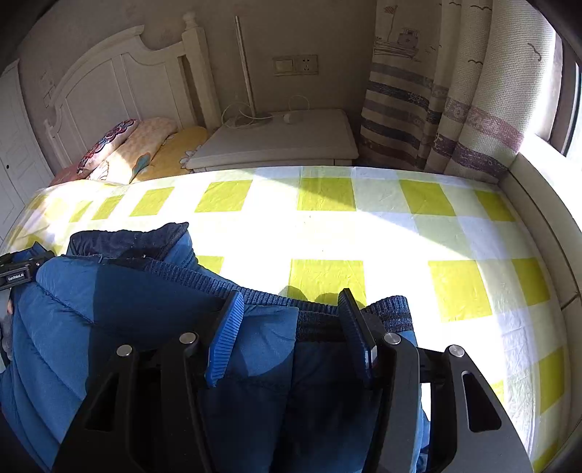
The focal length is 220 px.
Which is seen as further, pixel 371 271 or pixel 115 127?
pixel 115 127

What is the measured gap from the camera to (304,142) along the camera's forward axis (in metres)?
0.604

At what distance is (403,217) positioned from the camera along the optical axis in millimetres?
196

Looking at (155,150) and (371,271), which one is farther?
(155,150)

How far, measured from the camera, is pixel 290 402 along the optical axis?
97 mm

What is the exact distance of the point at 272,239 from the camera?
0.192 metres

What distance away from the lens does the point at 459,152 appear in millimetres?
225

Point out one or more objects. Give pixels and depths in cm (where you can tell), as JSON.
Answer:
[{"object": "jacket", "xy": [109, 309]}, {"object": "window ledge", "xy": [538, 189]}, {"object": "white nightstand", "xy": [284, 142], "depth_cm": 61.8}, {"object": "white headboard", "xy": [109, 94]}, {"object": "bed", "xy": [364, 225], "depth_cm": 19.3}]

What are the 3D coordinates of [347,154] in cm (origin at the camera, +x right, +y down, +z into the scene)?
(15.1, -23.4, 56.4)

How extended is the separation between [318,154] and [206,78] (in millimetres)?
611

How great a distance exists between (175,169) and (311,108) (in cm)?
58.4

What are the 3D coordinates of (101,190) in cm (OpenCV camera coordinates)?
(-37.7, -10.1, 31.7)

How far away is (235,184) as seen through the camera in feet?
0.815

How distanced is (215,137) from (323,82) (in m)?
0.473

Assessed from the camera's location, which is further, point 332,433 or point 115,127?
point 115,127

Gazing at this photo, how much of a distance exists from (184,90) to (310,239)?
968 millimetres

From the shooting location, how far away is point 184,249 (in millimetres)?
159

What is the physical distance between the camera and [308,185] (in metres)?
0.236
